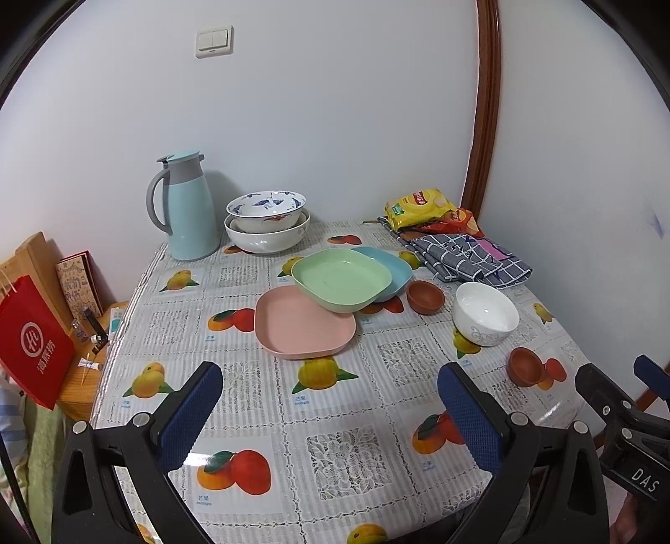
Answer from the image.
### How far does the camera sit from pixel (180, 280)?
Around 46.4 centimetres.

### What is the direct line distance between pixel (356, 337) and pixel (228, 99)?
Around 60.7 centimetres.

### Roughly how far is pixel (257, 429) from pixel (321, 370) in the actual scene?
Around 11.7 centimetres.

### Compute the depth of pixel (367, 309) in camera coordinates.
Around 42.9 centimetres.

